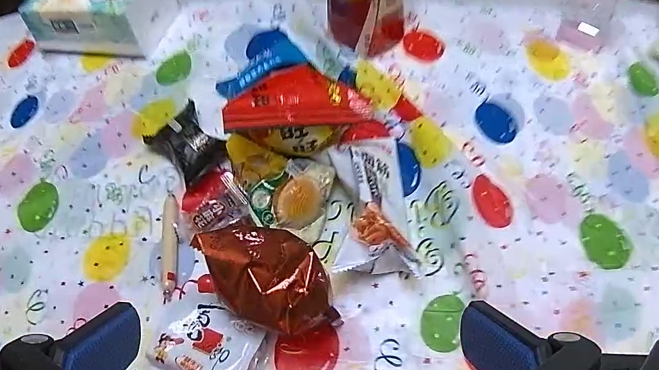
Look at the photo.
the crinkly copper-red foil bag camera distance (mm) = 281
the crinkly copper-red foil bag aperture needed (mm) = 61
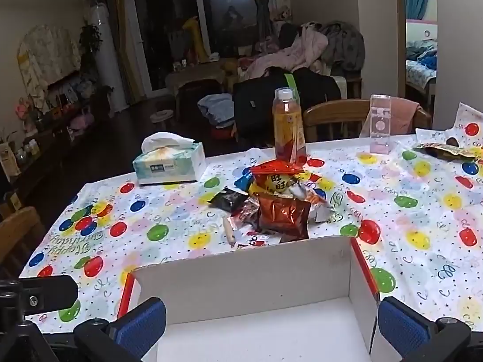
the box at (161, 165) camera distance (mm) = 732
the box at (161, 165) aperture needed (mm) = 84
